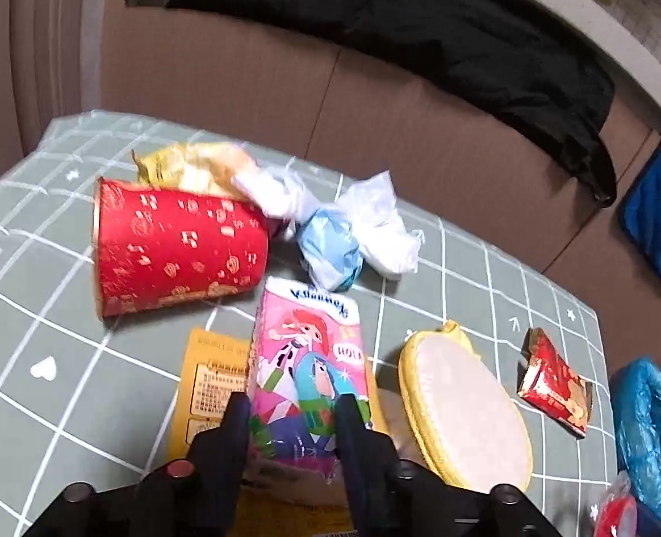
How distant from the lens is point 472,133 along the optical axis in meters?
0.44

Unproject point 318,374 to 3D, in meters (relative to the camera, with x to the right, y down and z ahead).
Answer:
(-0.004, 0.041, 0.130)

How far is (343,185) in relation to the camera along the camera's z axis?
0.30 meters

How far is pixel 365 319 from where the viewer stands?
21.3cm

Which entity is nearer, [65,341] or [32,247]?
[65,341]

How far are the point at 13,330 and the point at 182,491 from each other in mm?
156

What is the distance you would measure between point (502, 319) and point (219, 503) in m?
0.26

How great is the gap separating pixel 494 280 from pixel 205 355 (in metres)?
0.24

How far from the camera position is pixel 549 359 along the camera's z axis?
0.23 meters

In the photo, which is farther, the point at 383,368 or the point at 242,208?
the point at 383,368

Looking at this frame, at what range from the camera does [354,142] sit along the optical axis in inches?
20.08

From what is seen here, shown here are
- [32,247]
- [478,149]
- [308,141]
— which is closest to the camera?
[32,247]

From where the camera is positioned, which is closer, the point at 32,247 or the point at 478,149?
the point at 32,247

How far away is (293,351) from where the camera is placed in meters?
0.14

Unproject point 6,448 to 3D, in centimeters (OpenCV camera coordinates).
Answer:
(-14.8, 7.8, 9.1)

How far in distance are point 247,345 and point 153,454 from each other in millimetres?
71

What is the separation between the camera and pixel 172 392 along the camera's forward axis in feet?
0.47

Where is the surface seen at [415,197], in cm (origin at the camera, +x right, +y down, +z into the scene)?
(13.3, -11.2, 52.8)

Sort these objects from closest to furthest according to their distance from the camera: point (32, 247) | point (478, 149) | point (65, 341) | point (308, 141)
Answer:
point (65, 341), point (32, 247), point (478, 149), point (308, 141)

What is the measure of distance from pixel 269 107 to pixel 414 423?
520mm

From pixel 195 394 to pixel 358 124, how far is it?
1.492 ft

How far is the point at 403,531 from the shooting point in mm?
57

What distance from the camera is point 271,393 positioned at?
0.383ft
